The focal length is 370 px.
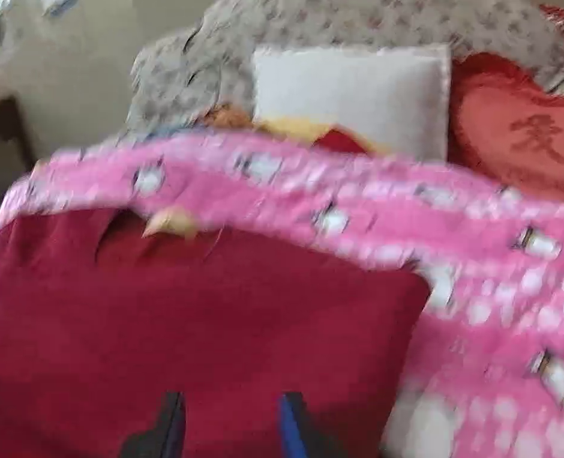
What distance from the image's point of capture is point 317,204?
35.8 cm

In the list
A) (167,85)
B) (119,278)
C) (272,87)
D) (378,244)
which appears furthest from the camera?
(167,85)

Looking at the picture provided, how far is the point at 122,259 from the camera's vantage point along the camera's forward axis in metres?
0.262

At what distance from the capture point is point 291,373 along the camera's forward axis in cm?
15.2

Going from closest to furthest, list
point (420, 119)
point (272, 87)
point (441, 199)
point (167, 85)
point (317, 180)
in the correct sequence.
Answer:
point (441, 199) < point (317, 180) < point (420, 119) < point (272, 87) < point (167, 85)

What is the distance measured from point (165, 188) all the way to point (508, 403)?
341 millimetres

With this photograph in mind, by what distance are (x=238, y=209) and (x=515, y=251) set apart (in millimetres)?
254

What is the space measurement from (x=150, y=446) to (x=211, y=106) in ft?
2.758

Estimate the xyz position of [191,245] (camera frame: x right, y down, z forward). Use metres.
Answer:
(-0.068, 0.012, 0.275)

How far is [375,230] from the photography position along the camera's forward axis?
30.2cm

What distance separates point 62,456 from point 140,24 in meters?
1.339

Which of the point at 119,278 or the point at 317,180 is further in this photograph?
the point at 317,180

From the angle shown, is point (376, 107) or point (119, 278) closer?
point (119, 278)

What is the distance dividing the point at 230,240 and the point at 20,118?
1800mm

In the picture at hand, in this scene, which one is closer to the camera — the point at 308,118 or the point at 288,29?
the point at 308,118

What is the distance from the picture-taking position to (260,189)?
381mm

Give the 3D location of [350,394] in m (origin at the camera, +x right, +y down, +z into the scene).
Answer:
(0.029, 0.066, 0.139)

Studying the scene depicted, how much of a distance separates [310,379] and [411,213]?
0.700ft

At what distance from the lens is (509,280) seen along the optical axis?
0.240m

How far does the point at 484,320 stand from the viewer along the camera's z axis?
21.6cm

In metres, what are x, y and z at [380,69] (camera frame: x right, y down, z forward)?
(0.195, -0.314, 0.657)

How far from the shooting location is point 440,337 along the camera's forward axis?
0.674 feet

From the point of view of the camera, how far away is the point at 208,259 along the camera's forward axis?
0.846 ft
